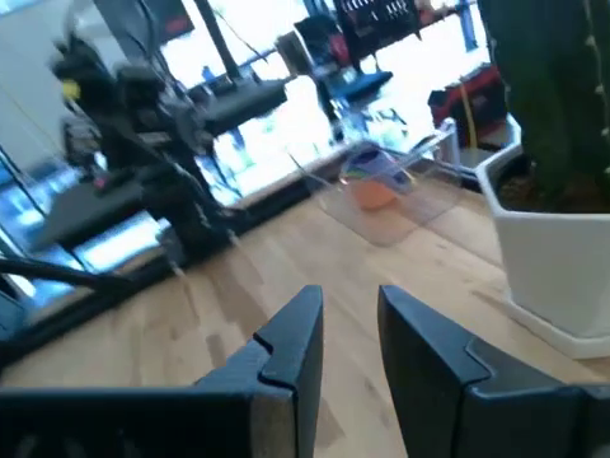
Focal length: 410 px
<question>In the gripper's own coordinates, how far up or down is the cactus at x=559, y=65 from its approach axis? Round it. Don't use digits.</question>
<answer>six centimetres up</answer>
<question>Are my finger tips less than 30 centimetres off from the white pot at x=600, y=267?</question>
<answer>yes</answer>
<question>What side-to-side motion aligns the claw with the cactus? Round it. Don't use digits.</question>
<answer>thirteen centimetres to the right</answer>
